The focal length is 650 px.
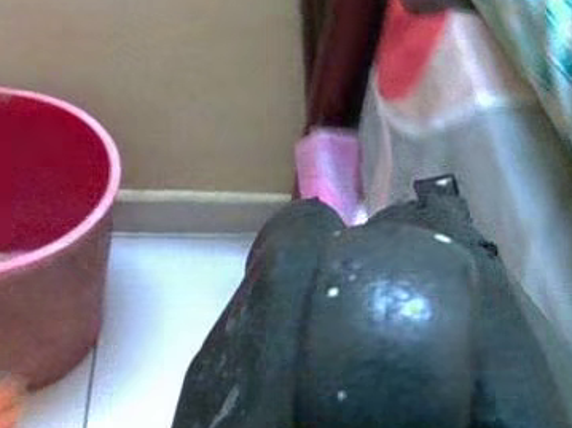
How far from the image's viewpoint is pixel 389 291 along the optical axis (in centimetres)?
5.9

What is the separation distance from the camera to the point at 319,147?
658 mm

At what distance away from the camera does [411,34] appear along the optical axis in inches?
19.16

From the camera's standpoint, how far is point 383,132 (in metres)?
0.53

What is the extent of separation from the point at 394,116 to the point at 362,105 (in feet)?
0.50

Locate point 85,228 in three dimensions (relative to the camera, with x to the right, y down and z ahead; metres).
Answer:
(-0.195, 0.014, 0.653)

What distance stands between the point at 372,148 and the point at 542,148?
0.749ft

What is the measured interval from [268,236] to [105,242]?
701 millimetres

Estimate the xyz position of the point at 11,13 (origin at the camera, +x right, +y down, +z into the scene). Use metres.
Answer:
(-0.298, -0.220, 0.722)

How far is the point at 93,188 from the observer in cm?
75.2

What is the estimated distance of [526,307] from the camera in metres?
0.07

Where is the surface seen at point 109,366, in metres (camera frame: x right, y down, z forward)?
(-0.218, 0.189, 0.834)

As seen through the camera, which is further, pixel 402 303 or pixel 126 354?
pixel 126 354

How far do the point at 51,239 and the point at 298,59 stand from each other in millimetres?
392

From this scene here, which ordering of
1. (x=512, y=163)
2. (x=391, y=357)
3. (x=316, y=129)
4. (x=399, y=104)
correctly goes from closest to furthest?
(x=391, y=357) < (x=512, y=163) < (x=399, y=104) < (x=316, y=129)

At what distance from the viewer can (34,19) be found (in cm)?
72.9

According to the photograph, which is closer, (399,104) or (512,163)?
(512,163)

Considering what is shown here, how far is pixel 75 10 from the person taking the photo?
2.361 feet

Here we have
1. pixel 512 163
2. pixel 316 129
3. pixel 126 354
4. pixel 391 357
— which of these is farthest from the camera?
pixel 126 354

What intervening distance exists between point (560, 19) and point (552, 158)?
72 millimetres

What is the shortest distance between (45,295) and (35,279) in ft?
0.13

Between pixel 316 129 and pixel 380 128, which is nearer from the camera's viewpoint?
pixel 380 128

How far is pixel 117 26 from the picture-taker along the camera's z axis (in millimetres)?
733
